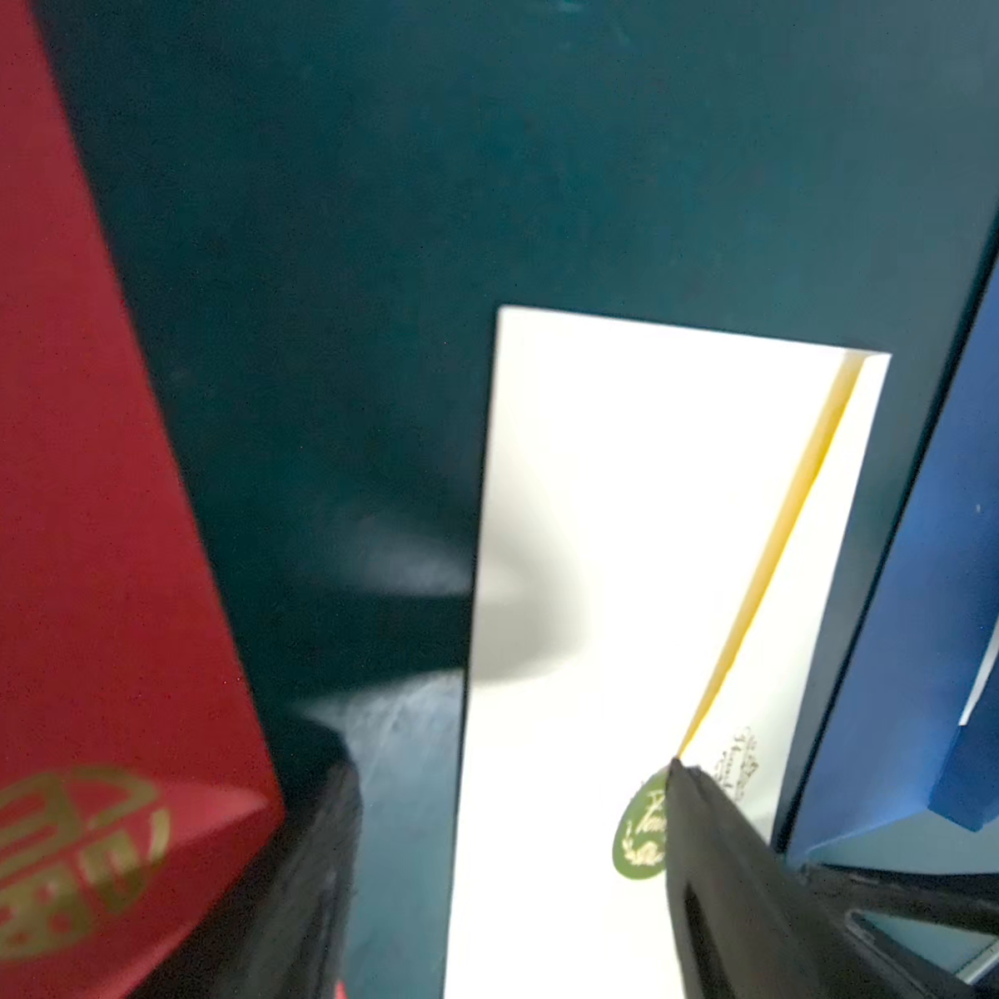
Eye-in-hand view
Using pixel coordinates with the origin at the top-left corner, does the green sticker at pixel (643, 823) have a larger x value than the red envelope at pixel (5, 796)?
Answer:
yes
Which direction, right or left, must x grow across the image so that the cream envelope at pixel (671, 445) gets a smaller x than the red envelope at pixel (5, 796)?
Answer:
left
Compared with panning left, does panning the camera right carry less or more chance of the cream envelope at pixel (671, 445) blocking the middle of the view?
Answer:
more
